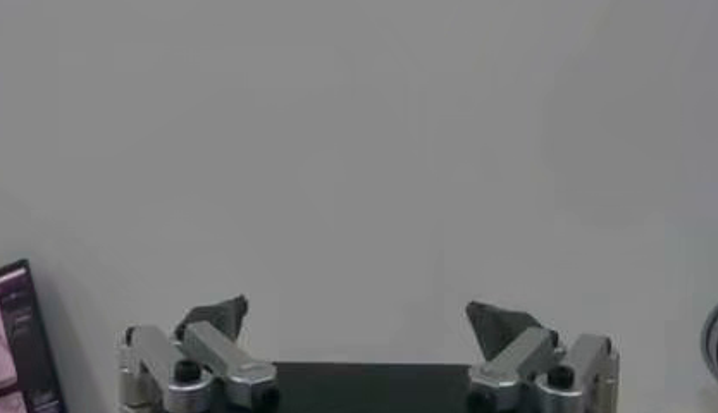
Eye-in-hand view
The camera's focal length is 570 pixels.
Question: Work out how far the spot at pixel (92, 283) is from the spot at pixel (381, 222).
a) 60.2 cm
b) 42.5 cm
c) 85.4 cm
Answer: b) 42.5 cm

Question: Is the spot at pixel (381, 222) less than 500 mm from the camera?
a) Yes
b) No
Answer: b) No

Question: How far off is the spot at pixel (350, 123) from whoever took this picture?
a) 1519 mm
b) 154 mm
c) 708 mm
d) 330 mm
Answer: c) 708 mm

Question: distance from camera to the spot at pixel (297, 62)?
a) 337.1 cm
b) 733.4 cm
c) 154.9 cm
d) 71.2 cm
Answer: d) 71.2 cm

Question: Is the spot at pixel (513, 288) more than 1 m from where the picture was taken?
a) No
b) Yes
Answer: a) No

